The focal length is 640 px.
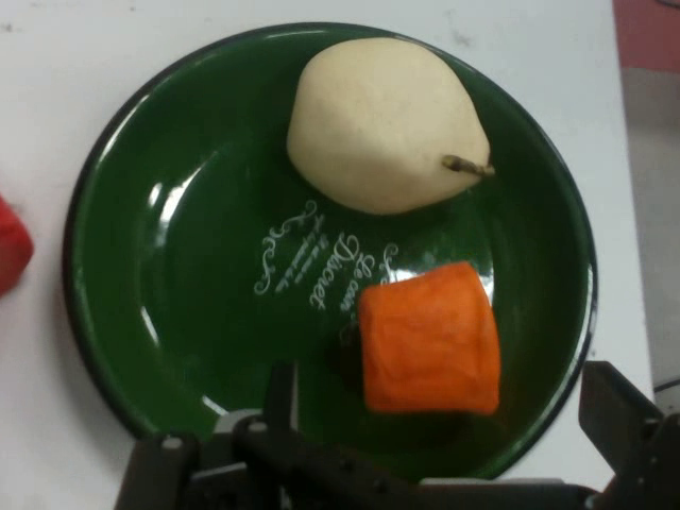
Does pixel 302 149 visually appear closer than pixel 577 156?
Yes

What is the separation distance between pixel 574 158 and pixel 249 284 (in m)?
0.18

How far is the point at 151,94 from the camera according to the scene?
0.926 ft

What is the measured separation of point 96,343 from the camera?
24.2 cm

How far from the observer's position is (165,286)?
0.28m

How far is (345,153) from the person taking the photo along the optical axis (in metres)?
0.26

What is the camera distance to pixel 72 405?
26.4 cm

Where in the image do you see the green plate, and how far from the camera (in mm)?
(118,288), 265 mm

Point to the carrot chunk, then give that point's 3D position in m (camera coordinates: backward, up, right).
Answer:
(429, 340), at (-0.235, -0.032, 0.033)

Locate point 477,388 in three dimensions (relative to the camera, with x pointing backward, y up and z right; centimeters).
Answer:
(-23.4, -4.9, 5.0)

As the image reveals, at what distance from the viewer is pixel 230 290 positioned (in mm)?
286

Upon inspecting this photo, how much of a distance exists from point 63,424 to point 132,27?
199 millimetres

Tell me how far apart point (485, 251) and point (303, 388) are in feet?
0.36

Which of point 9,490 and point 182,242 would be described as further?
point 182,242

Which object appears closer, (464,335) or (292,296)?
(464,335)

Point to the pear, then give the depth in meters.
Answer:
(377, 121), 0.259 meters

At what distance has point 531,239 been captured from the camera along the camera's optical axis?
0.30 meters

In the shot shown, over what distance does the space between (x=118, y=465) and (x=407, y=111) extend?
0.18m

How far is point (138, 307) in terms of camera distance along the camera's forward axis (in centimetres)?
27.0

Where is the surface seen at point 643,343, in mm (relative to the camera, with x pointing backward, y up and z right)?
(-303, -42, 141)
